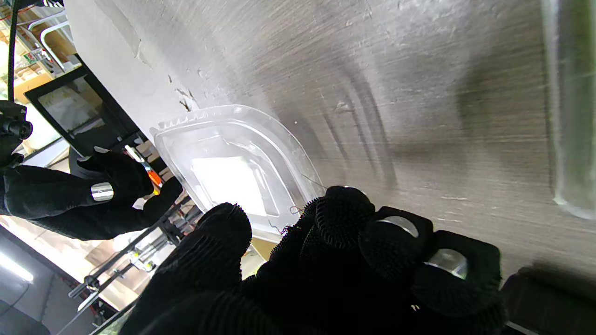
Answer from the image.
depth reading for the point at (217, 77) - 233 mm
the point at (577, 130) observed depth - 83 mm
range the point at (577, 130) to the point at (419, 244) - 66 mm
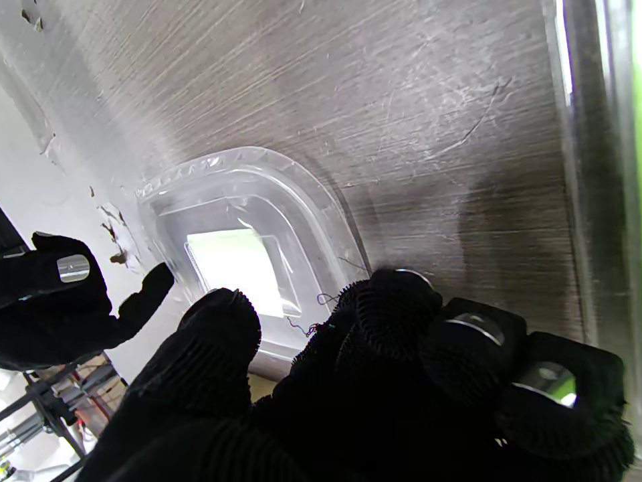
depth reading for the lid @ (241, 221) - 187 mm
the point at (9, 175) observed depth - 476 mm
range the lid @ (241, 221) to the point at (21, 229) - 619 mm
